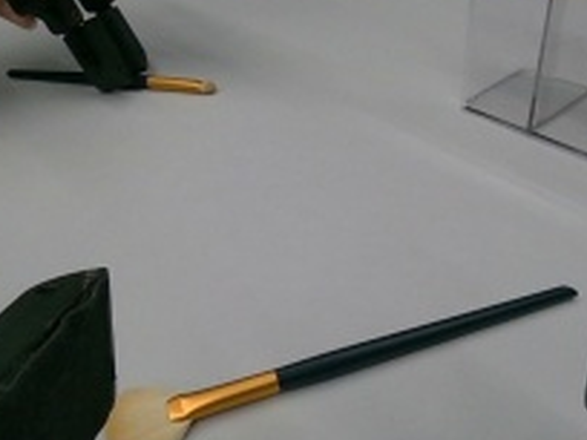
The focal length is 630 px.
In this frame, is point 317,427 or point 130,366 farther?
point 130,366

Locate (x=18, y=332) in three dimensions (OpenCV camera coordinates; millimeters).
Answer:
(-33, 13, 73)

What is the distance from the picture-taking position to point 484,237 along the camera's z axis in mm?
248

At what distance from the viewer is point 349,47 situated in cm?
40.3

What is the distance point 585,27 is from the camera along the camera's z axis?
257 mm

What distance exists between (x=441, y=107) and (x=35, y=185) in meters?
0.211

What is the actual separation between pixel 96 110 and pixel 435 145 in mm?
198

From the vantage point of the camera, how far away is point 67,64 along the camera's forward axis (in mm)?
427

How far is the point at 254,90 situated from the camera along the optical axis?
1.211 feet

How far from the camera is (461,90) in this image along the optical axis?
34.4 centimetres

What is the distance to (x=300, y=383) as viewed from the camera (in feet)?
0.648

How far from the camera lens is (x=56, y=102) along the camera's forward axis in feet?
1.264

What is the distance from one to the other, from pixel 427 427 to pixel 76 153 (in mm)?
236

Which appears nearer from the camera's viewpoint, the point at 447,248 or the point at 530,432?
the point at 530,432

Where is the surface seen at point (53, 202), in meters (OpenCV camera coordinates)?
(-0.115, -0.008, 0.299)

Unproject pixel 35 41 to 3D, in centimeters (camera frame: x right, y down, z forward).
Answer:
(-19.2, -13.2, 47.0)

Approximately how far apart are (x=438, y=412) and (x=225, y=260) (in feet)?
0.346

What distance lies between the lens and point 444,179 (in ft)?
0.921

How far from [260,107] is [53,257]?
143mm

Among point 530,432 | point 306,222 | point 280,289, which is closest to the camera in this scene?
point 530,432

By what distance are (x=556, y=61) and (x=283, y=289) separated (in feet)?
0.510

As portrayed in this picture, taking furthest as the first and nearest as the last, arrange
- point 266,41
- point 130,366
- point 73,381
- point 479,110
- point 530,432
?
point 266,41 → point 479,110 → point 130,366 → point 530,432 → point 73,381
